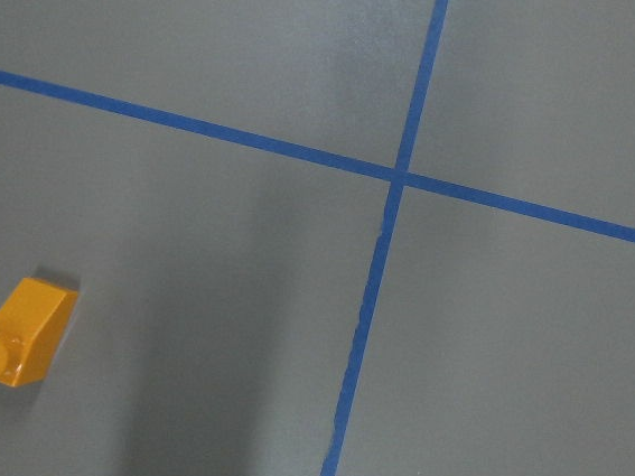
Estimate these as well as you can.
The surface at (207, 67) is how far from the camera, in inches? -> The surface at (207, 67) has a depth from the camera of 15.2 in.
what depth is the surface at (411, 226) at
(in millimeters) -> The surface at (411, 226) lies at roughly 377 mm from the camera.
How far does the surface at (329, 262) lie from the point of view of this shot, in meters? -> Along the camera's viewing axis, the surface at (329, 262) is 0.373 m out.
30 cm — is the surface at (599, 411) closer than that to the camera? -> Nope
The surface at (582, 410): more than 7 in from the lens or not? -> Yep
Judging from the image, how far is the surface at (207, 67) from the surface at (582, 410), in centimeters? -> Taking depth into account, the surface at (207, 67) and the surface at (582, 410) are 36.9 cm apart.
